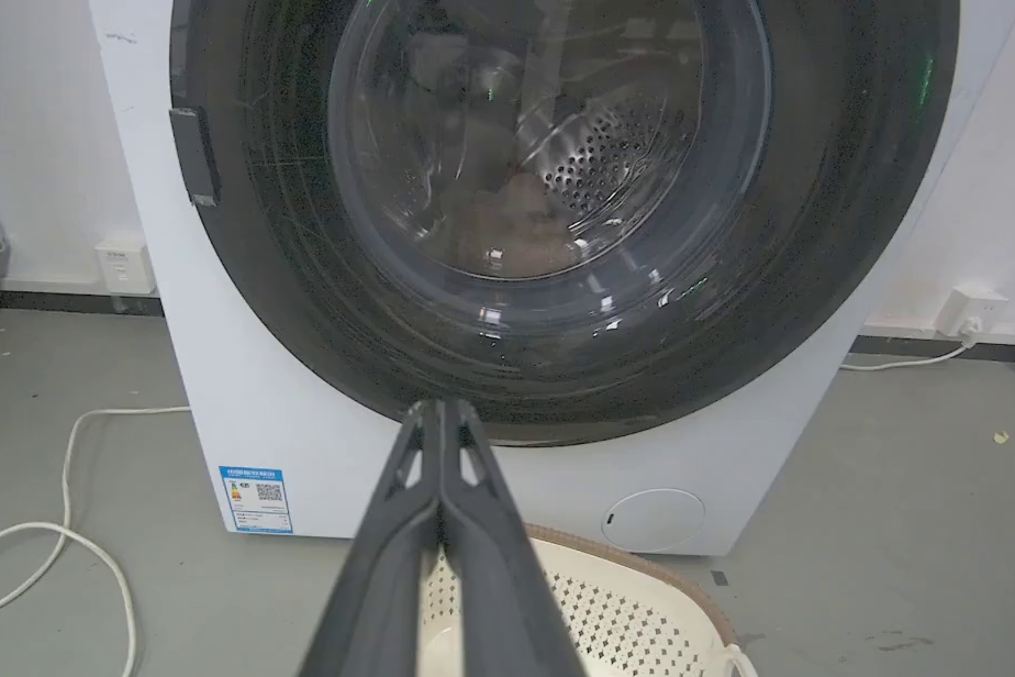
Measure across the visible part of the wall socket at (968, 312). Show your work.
True size ~ 10.6 cm
Opposite edges: (946, 301), (994, 326)
Size in pixels = sqrt((994 - 946)**2 + (326 - 301)**2) = 54 px
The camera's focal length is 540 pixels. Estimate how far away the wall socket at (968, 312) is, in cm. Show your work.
Distance = focal length * true size / size in pixels = 540 * 10.6 / 54 = 106.0 cm
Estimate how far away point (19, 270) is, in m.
1.07
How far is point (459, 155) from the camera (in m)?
0.43
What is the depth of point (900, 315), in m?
1.05
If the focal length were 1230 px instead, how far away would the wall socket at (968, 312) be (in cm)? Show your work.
Distance = focal length * true size / size in pixels = 1230 * 10.6 / 54 = 241.4 cm
